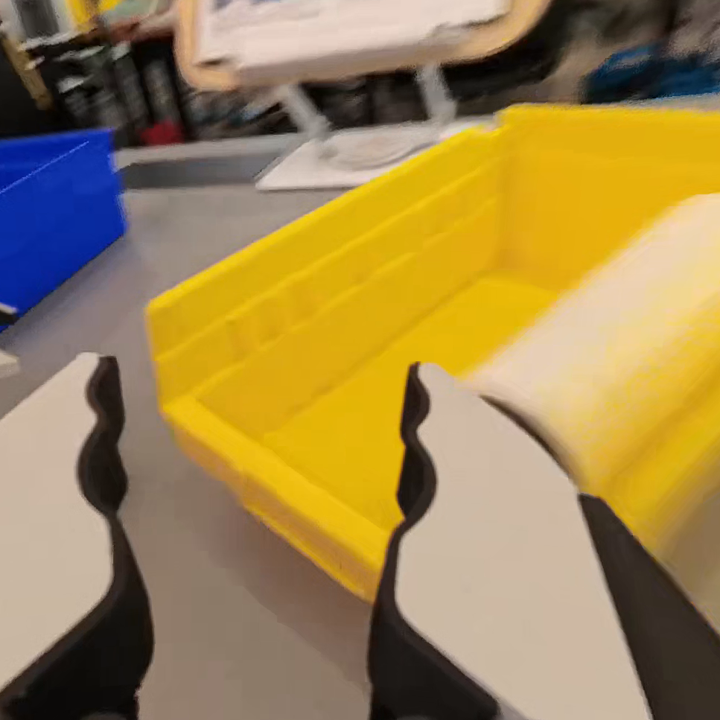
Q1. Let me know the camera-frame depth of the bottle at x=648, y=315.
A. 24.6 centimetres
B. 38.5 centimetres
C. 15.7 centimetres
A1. A

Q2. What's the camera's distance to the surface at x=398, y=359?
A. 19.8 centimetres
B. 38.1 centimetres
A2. B

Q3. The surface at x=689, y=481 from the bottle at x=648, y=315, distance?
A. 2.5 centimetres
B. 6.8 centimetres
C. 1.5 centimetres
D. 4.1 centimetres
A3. B

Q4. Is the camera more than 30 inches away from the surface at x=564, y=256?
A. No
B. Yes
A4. A

